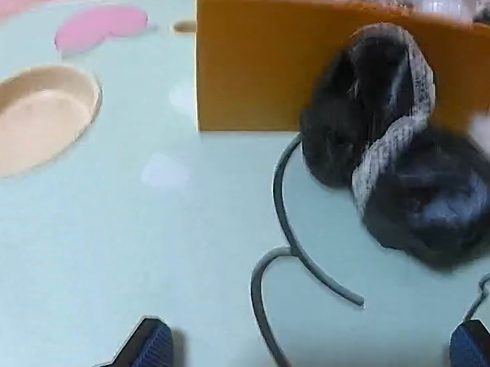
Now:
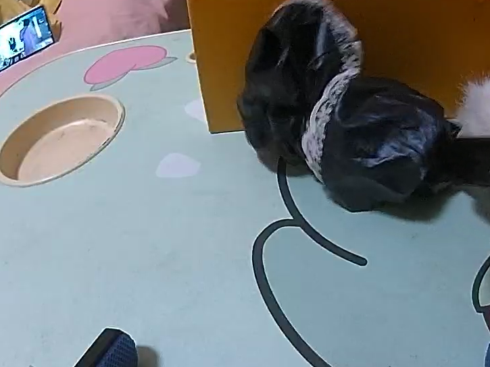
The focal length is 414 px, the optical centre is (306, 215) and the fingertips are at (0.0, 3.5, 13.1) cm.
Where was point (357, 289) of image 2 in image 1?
[353, 332]
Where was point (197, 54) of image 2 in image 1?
[199, 50]
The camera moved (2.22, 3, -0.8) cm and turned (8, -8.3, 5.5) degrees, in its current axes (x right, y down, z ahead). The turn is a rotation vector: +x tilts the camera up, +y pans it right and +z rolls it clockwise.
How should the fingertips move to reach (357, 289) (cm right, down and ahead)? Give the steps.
Same point in image 1: (353, 332)
Lens distortion: small
Without the rotation = (353, 332) rotated by (-8, 8.3, -5.5) degrees = (434, 394)
Parallax in y = 394 − 289 = 105 px
Pixels from centre = 394 − 215 = 179 px
Depth = (focal length × move down − pixels from centre × move ahead) / parallax = (414 × 3 − 179 × (-0.8)) / 105 = (1242 − (-143.2)) / 105 = 1385.2 / 105 = 13.2 cm
Right of the camera = (x − centre x) × depth / focal length = (357 − 306) × 13.2 / 414 = 1.6 cm
Down from the camera = (y − centre y) × depth / focal length = (289 − 215) × 13.2 / 414 = 2.4 cm
Offset = (right, down, depth) − fingertips = (1.6, 2.4, 13.2) − (0.0, 3.5, 13.1) = (1.6, -1.1, 0.1) cm
If I closed now, would that point be between the fingertips? maybe
